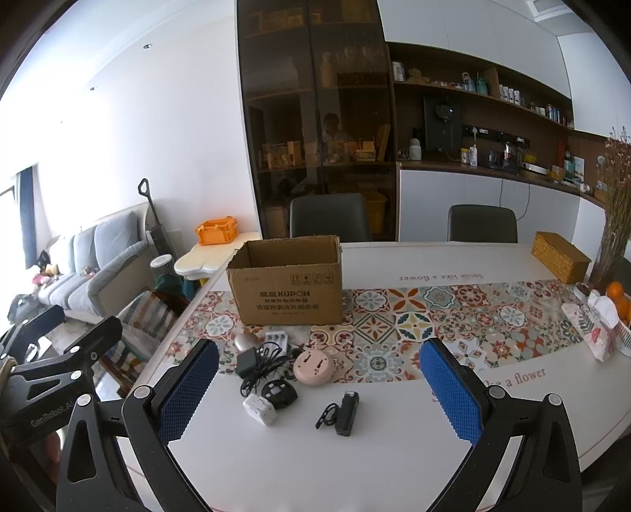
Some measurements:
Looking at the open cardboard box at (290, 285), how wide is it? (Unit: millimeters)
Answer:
Roughly 229 millimeters.
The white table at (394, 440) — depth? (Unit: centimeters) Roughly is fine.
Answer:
Roughly 28 centimeters.
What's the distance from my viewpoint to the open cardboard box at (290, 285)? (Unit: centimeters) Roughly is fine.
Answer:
Roughly 47 centimeters.
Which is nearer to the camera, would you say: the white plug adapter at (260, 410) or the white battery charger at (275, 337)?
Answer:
The white plug adapter.
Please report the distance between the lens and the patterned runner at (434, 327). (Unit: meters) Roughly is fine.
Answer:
Roughly 0.48 meters.
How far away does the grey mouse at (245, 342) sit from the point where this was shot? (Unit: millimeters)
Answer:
Roughly 457 millimeters.
